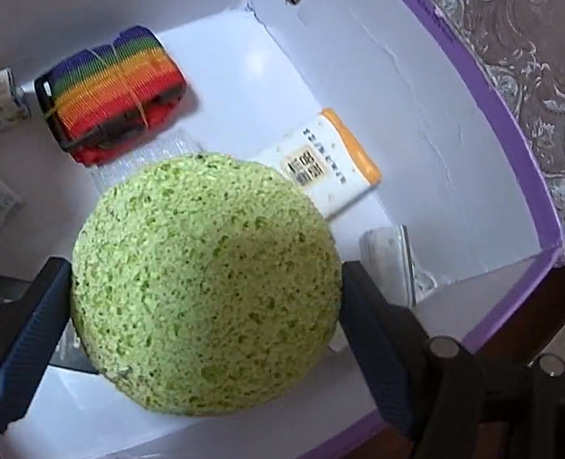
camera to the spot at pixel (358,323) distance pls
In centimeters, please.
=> about 10.3 centimetres
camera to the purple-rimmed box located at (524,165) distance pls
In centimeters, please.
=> about 15.8 centimetres
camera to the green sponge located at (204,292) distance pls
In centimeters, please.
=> about 9.7 centimetres
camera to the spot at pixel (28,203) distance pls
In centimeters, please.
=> about 21.4 centimetres
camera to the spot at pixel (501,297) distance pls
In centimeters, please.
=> about 15.0 centimetres
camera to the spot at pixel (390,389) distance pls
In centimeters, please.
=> about 8.3 centimetres
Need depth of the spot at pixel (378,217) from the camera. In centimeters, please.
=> about 26.5 centimetres
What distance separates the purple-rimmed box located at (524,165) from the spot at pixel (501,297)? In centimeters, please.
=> about 5.7 centimetres
